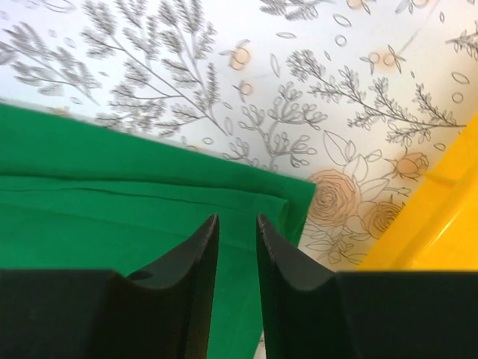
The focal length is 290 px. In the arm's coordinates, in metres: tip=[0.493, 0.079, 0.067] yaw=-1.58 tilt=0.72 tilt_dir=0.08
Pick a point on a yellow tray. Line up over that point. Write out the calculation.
Yellow tray: at (432, 235)
Going straight down, the gripper lands at: (242, 202)
Error right in the image ≈ 0.091 m
Error up in the image ≈ -0.003 m
Image right, in the arm's axes = (cos(yaw), sin(yaw)) = (cos(-1.58), sin(-1.58)) = (-0.009, -1.000)
Image up, in the arm's axes = (-sin(yaw), cos(yaw)) = (1.000, -0.009)
Move = error right × image right + error up × image up = 0.091 × (-0.009, -1.000) + (-0.003) × (1.000, -0.009) = (-0.004, -0.091) m
New position = tip + move = (0.493, 0.079) + (-0.004, -0.091) = (0.489, -0.012) m
Length of the move = √((-0.004)² + (-0.091)²) = 0.091 m
Already lined up (within 0.02 m)? 0.091 ≥ 0.02, so no
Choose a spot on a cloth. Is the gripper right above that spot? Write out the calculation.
Cloth: at (93, 197)
Going straight down, the gripper lands at: (242, 202)
Error right in the image ≈ -0.106 m
Error up in the image ≈ -0.001 m
Image right, in the arm's axes = (cos(yaw), sin(yaw)) = (cos(-1.58), sin(-1.58)) = (-0.009, -1.000)
Image up, in the arm's axes = (-sin(yaw), cos(yaw)) = (1.000, -0.009)
Move = error right × image right + error up × image up = -0.106 × (-0.009, -1.000) + (-0.001) × (1.000, -0.009) = (0.000, 0.106) m
New position = tip + move = (0.493, 0.079) + (0.000, 0.106) = (0.493, 0.185) m
Length of the move = √(0.000² + 0.106²) = 0.106 m
Lined up (within 0.02 m)? 0.106 ≥ 0.02, so no
